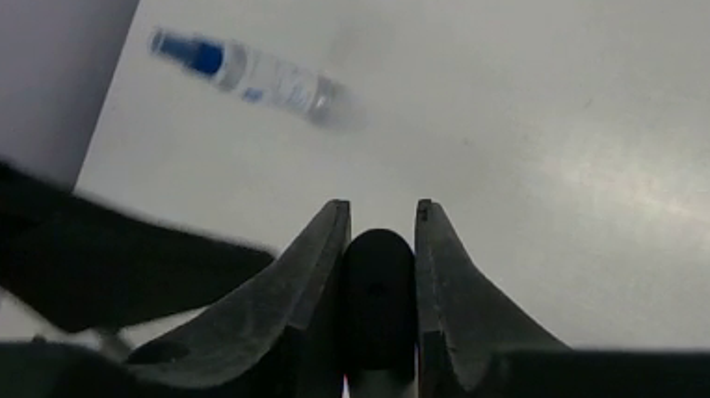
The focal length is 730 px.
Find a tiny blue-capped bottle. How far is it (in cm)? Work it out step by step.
Position in the image: (236, 67)
Opposite edges: (235, 94), (253, 49)
Size in pixels = sqrt((253 - 235)^2 + (94 - 49)^2) = 48 px
True size ≈ 3.0 cm
Depth = focal length * true size / size in pixels = 730 * 3.0 / 48 = 45.6 cm
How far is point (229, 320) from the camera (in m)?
0.085
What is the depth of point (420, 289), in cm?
9.8
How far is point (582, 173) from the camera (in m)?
0.370
